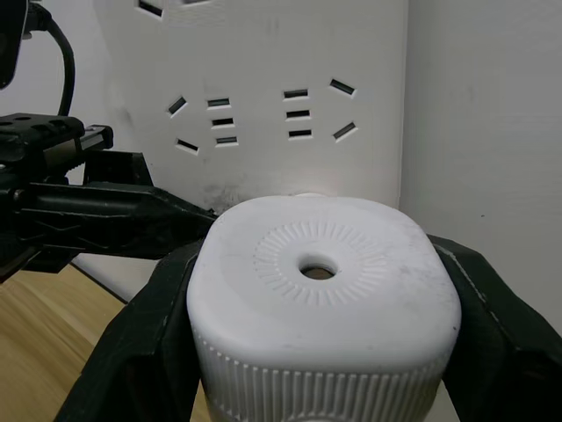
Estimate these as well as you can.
Of the two, the spot at (436, 374) and the spot at (197, 200), the one nearest the camera is the spot at (436, 374).
Of the spot at (95, 326) and the spot at (332, 331), the one in front from the camera's view is the spot at (332, 331).
The distance between the lens and the spot at (449, 193) is 14.2 cm.
In the comparison between the spot at (370, 300) and the spot at (329, 145), the closer to the camera is the spot at (370, 300).
The real-world distance between the spot at (370, 300) and the spot at (197, 200) is approximately 7.6 cm.
